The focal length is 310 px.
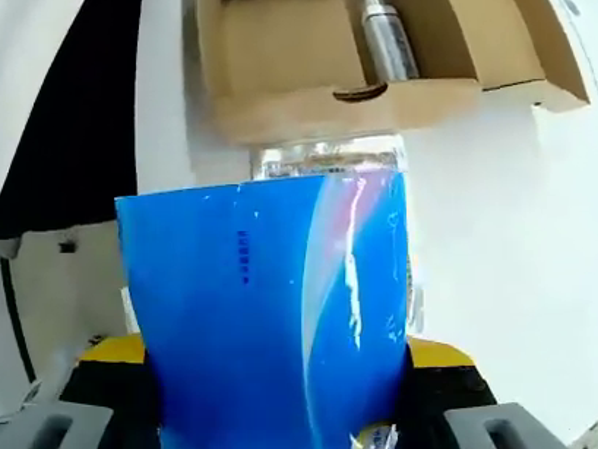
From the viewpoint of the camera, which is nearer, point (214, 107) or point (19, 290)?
point (214, 107)

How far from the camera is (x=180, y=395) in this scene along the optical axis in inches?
2.96

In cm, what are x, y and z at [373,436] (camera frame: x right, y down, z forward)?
(2.5, 6.6, 7.8)

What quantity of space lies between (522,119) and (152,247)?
0.33 m

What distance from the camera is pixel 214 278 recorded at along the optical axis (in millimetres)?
73

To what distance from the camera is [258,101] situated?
0.14 meters

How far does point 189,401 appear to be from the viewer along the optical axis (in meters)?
0.07

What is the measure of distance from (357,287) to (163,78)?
0.803 ft

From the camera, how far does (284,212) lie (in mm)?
72

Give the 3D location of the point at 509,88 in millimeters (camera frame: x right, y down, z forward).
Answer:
(217, -130, 237)

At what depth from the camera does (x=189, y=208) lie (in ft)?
0.23

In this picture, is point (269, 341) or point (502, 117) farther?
point (502, 117)

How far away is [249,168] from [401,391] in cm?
19.0

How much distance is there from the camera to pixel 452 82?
14.1cm

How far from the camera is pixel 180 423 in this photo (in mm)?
75

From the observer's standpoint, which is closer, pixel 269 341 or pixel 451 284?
pixel 269 341

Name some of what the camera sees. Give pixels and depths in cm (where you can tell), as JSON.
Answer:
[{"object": "shoe box", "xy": [287, 65], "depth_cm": 22.6}, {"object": "blue tissue pack", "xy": [272, 335], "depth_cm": 7.5}, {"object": "white bench", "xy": [535, 225]}]
